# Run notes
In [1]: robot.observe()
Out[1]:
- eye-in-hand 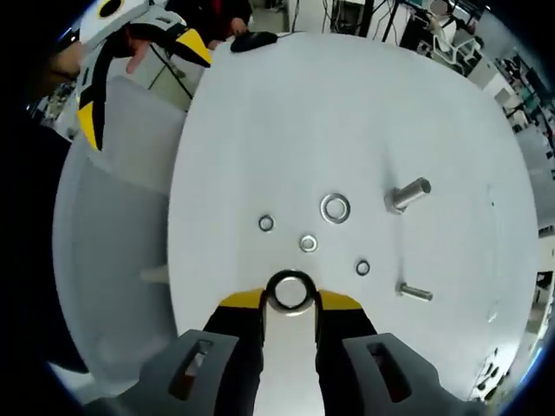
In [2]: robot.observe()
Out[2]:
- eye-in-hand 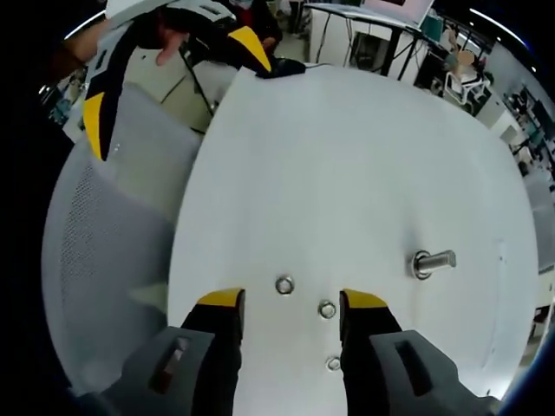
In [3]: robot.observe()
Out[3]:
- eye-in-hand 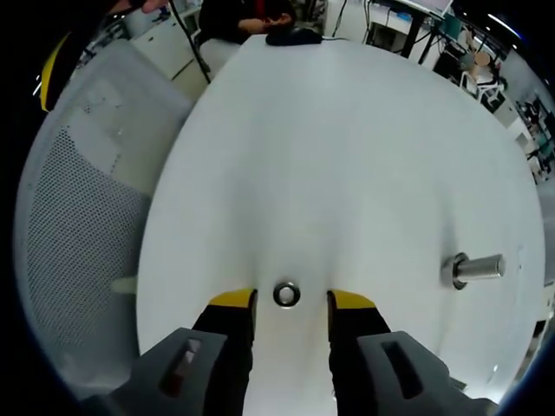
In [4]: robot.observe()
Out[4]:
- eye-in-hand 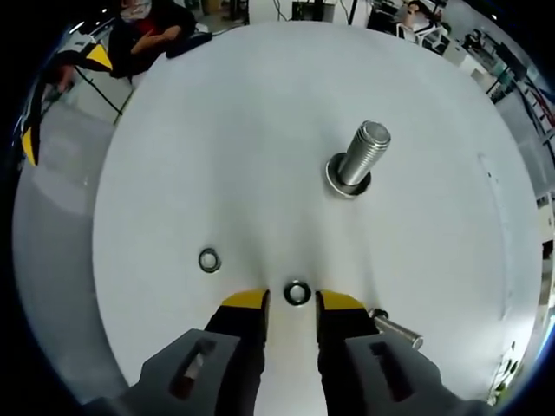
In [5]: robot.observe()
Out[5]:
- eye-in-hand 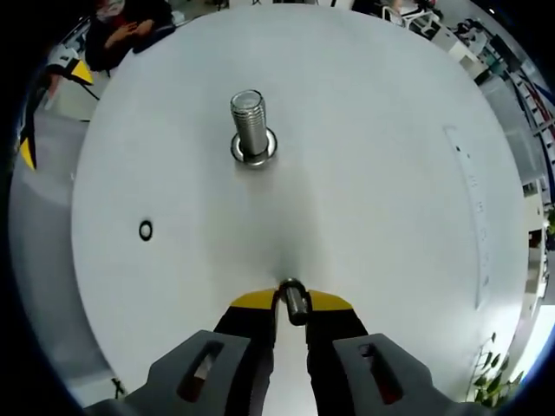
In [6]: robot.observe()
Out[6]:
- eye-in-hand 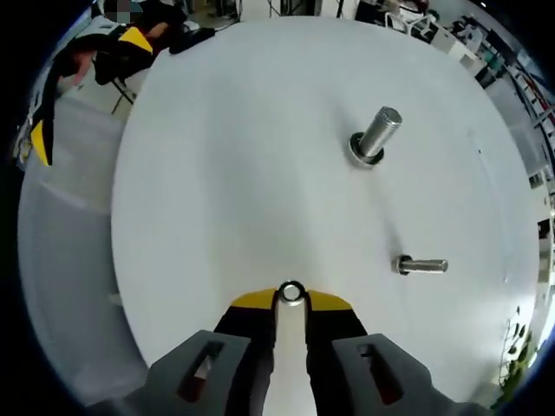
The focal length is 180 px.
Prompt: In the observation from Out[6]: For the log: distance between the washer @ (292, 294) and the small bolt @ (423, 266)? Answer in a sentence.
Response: Measured point to point, the washer @ (292, 294) and the small bolt @ (423, 266) are 0.099m apart.

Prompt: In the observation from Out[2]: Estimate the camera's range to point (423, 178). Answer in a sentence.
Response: From where the picture was taken, point (423, 178) is about 0.219m away.

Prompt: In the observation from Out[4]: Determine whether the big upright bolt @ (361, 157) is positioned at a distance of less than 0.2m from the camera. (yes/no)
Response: Yes

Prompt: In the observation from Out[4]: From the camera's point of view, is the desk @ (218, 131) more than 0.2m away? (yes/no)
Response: No

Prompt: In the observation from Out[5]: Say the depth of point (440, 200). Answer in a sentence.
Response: The image puts point (440, 200) at a depth of 0.155m.

